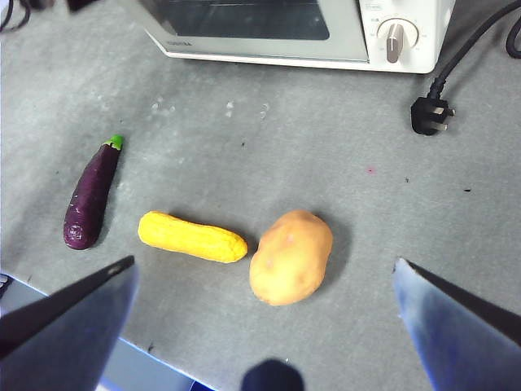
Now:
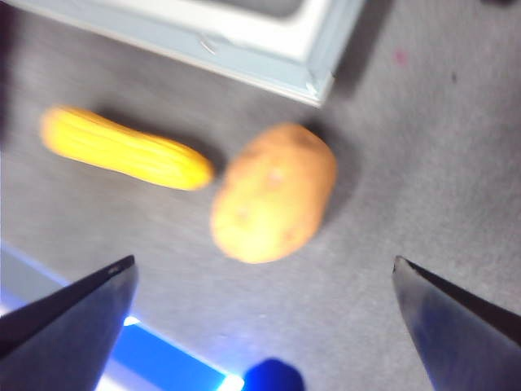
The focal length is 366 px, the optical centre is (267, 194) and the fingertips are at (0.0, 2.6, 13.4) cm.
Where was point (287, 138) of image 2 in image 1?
[297, 215]
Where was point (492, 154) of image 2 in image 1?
[440, 226]
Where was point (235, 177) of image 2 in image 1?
[264, 242]
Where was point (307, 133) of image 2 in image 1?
[311, 215]
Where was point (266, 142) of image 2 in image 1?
[283, 219]
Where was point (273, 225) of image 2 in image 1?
[289, 269]
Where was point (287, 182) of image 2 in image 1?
[298, 241]
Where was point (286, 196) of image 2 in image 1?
[297, 249]
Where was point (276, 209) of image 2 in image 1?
[291, 258]
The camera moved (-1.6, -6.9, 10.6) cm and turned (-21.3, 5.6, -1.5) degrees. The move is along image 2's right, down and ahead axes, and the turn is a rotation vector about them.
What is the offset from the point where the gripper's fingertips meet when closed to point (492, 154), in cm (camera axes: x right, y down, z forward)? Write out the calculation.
Match in image 1: (440, 226)
Lens distortion: small
With the camera's turn undone = (440, 226) rotated by (21.3, -5.6, 1.5) degrees = (404, 93)
Shift in x = 404 − 492 = -88 px
Pixels from centre = 404 − 267 = 137 px
Depth = (focal length × move right − pixels from centre × move ahead) / shift = (366 × (-1.6) − 137 × 10.6) / (-88) = (-585.6 − 1452.2) / (-88) = -2037.8 / (-88) = 23.2 cm
Right of the camera = (x − centre x) × depth / focal length = (492 − 267) × 23.2 / 366 = 14.3 cm
Down from the camera = (y − centre y) × depth / focal length = (154 − 194) × 23.2 / 366 = -2.5 cm
From the fingertips = (right, down, depth) − fingertips = (14.3, -2.5, 23.2) − (0.0, 2.6, 13.4) = (14.3, -5.1, 9.8) cm
Between the fingers? no
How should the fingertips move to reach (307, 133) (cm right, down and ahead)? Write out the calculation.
Match in image 1: (311, 215)
Lens distortion: small
With the camera's turn undone = (311, 215) rotated by (21.3, -5.6, 1.5) degrees = (277, 76)
Shift in y = 76 − 133 = -57 px
Pixels from centre = 76 − 194 = -118 px
Depth = (focal length × move down − pixels from centre × move ahead) / shift = (366 × (-6.9) − (-118) × 10.6) / (-57) = (-2525.4 − (-1250.8)) / (-57) = -1274.6 / (-57) = 22.4 cm
Right of the camera = (x − centre x) × depth / focal length = (307 − 267) × 22.4 / 366 = 2.4 cm
Down from the camera = (y − centre y) × depth / focal length = (133 − 194) × 22.4 / 366 = -3.7 cm
From the fingertips = (right, down, depth) − fingertips = (2.4, -3.7, 22.4) − (0.0, 2.6, 13.4) = (2.4, -6.3, 9.0) cm
Between the fingers? no
